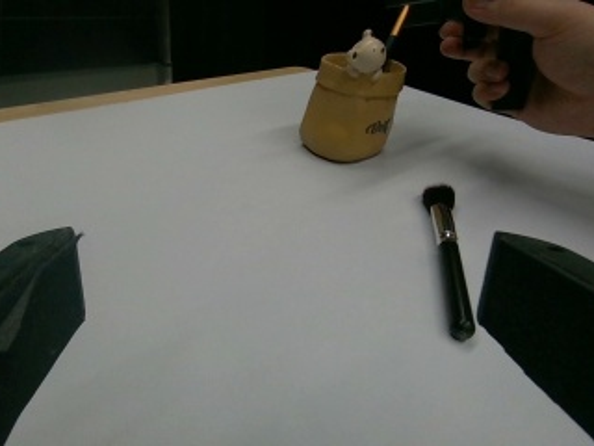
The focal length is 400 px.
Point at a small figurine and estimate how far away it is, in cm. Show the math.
Pixel: (366, 56)
Endpoints: (353, 46), (382, 69)
Size in pixels = sqrt((382 - 353)^2 + (69 - 46)^2) = 37 px
True size: about 2.9 cm
Distance from the camera = focal length * true size / size in pixels = 400 * 2.9 / 37 = 31.4 cm
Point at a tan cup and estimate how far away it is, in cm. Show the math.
Pixel: (348, 119)
Endpoints: (312, 94), (392, 120)
Size in pixels = sqrt((392 - 312)^2 + (120 - 94)^2) = 84 px
True size: about 7.3 cm
Distance from the camera = focal length * true size / size in pixels = 400 * 7.3 / 84 = 34.8 cm
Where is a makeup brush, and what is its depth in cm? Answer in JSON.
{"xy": [440, 194], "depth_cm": 29.6}
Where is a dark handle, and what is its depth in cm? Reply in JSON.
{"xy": [459, 305], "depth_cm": 20.8}
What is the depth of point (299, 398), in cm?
16.9
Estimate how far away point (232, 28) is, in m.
1.687
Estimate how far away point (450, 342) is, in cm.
20.1
